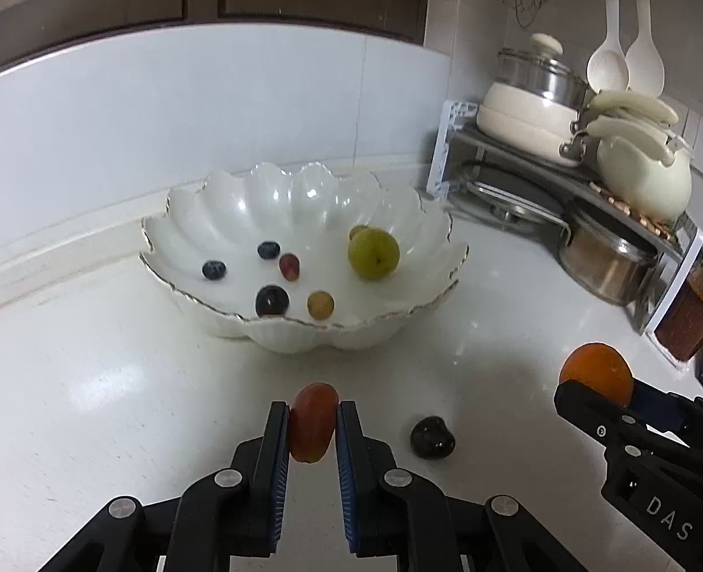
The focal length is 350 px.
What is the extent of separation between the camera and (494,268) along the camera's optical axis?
41.3 cm

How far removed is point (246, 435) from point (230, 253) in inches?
8.00

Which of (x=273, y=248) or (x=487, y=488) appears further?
(x=273, y=248)

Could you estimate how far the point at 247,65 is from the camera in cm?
32.2

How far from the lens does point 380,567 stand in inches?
5.67

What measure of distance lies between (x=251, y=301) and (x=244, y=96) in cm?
23.7

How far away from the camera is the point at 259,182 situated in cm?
38.9

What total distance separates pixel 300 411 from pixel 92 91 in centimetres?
35.1

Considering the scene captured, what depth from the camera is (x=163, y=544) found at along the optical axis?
0.167 feet

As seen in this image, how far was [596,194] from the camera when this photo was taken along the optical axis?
0.361 meters

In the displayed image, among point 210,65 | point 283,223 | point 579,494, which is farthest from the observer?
point 283,223

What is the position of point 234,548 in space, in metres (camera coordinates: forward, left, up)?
(0.054, 0.023, -0.054)

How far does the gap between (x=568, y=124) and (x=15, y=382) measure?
67.6cm

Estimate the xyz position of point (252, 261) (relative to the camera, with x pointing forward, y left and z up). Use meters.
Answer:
(0.339, 0.098, 0.025)

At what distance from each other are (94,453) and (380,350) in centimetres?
22.8

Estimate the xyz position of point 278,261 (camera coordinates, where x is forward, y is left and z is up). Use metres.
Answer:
(0.345, 0.072, 0.025)

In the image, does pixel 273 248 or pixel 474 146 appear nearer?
pixel 273 248

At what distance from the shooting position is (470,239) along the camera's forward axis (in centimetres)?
46.7

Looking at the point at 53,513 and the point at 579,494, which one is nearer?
the point at 53,513

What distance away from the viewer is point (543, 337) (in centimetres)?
32.0

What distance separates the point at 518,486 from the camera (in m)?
0.191

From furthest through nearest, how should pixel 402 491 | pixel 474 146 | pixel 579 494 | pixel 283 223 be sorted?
pixel 474 146, pixel 283 223, pixel 579 494, pixel 402 491

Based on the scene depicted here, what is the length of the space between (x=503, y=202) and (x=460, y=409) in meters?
0.324
